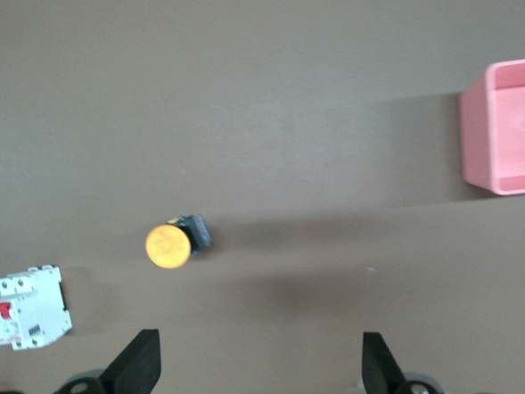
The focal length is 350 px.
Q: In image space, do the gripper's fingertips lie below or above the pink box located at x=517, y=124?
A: below
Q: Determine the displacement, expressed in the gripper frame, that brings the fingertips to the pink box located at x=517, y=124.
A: 24.9 centimeters to the right / 13.1 centimeters up / 20.2 centimeters forward
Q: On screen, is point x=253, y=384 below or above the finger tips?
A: below
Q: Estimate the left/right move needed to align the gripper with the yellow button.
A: 9.1 centimeters to the left
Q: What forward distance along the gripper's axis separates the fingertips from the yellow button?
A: 14.3 centimeters
